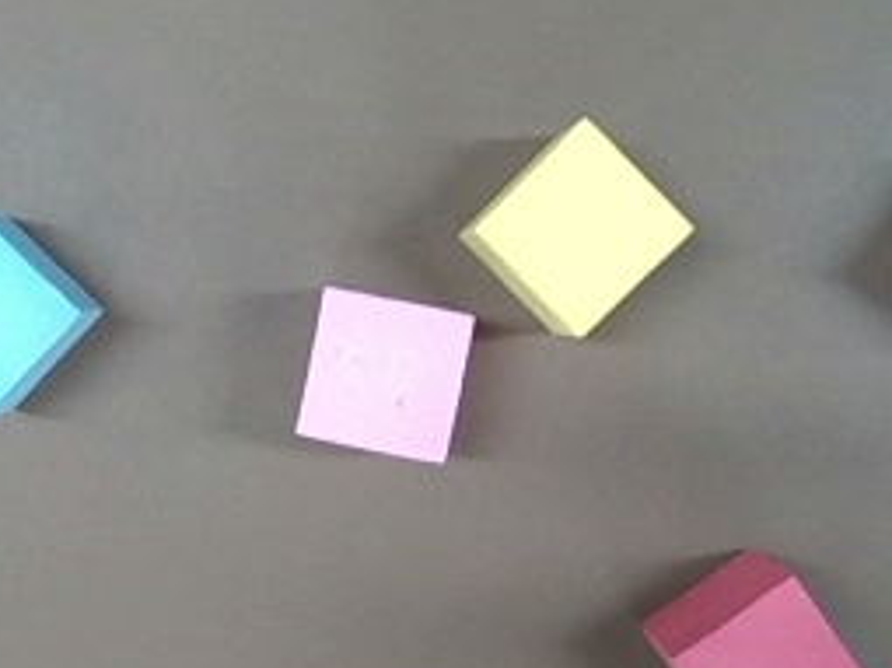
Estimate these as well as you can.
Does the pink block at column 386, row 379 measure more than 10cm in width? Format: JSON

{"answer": false}

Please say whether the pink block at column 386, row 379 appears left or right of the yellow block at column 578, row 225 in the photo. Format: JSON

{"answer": "left"}

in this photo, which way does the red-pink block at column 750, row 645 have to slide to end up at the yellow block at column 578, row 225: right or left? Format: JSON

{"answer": "left"}

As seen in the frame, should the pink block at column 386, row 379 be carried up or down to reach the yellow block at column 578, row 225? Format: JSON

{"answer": "up"}

